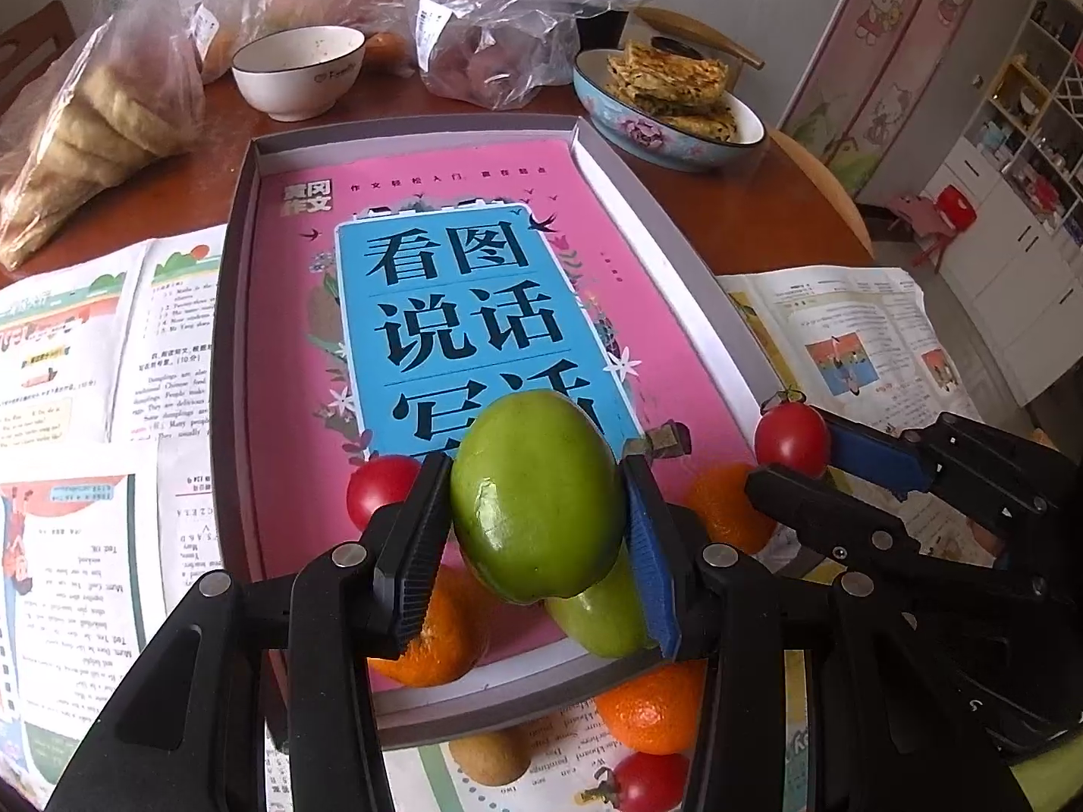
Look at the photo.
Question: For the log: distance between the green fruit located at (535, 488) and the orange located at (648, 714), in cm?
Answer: Approximately 9.3 centimetres.

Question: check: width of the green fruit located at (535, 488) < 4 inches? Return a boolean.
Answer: True

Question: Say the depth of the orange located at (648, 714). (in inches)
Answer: Approximately 4.3 inches.

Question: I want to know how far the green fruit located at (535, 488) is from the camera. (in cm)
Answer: Approximately 9.7 centimetres.

